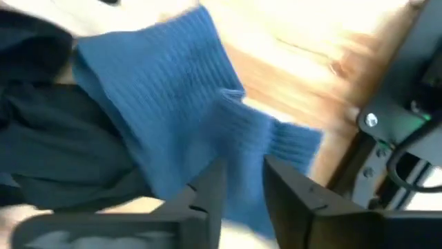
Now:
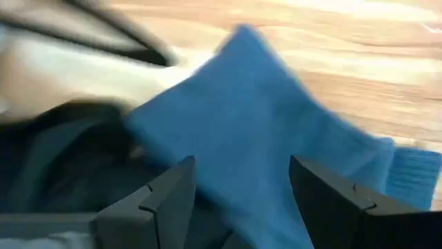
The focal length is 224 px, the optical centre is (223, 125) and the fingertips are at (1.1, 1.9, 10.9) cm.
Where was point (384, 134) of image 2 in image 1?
[272, 108]
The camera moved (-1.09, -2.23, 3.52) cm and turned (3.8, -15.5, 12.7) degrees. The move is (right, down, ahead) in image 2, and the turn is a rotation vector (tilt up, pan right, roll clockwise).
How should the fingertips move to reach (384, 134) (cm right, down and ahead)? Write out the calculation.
Match in image 1: (272, 108)
Lens distortion: small
With the camera's turn undone = (272, 108) rotated by (-3.8, 15.5, -12.7) degrees = (336, 103)
Disparity in x = 336 - 384 = -48 px
Pixels from centre = 336 - 223 = 113 px
Depth = (focal length · move right - pixels from centre · move ahead) / disparity = (224 · (-1.09) - 113 · 3.52) / (-48) = (-244.16 - 397.76) / (-48) = -641.92 / (-48) = 13.4 cm
Right of the camera = (x - centre x) · depth / focal length = (384 - 223) · 13.4 / 224 = 9.6 cm
Down from the camera = (y - centre y) · depth / focal length = (134 - 125) · 13.4 / 224 = 0.5 cm
Offset = (right, down, depth) - fingertips = (9.6, 0.5, 13.4) - (1.1, 1.9, 10.9) = (8.5, -1.4, 2.5) cm
Between the fingers? no
